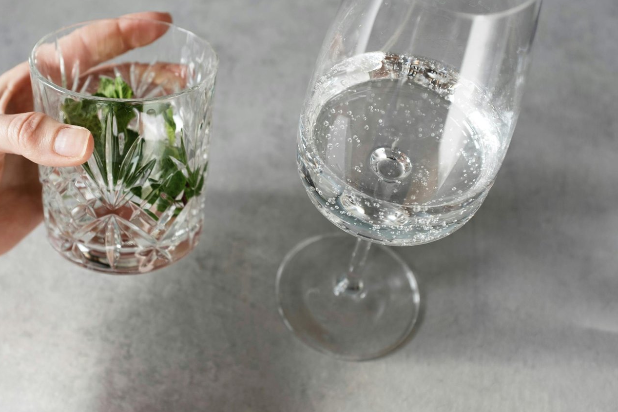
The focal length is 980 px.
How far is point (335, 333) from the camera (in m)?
0.48
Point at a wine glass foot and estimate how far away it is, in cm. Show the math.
Location: (347, 302)
Endpoints: (278, 274), (414, 323)
Apparent size = √((414 - 278)² + (323 - 274)²) = 145 px
Actual size ≈ 7.2 cm
Depth = focal length × actual size / apparent size = 980 × 7.2 / 145 = 48.7 cm
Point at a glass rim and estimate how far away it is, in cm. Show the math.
Location: (130, 100)
Endpoints: (28, 61), (218, 64)
Apparent size = √((218 - 28)² + (64 - 61)²) = 190 px
Actual size ≈ 8.0 cm
Depth = focal length × actual size / apparent size = 980 × 8.0 / 190 = 41.3 cm
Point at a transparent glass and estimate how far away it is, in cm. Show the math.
Location: (128, 141)
Endpoints: (126, 17), (128, 272)
Apparent size = √((128 - 126)² + (272 - 17)²) = 255 px
Actual size ≈ 11.5 cm
Depth = focal length × actual size / apparent size = 980 × 11.5 / 255 = 44.2 cm
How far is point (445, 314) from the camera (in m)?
0.49
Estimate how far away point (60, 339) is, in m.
0.47
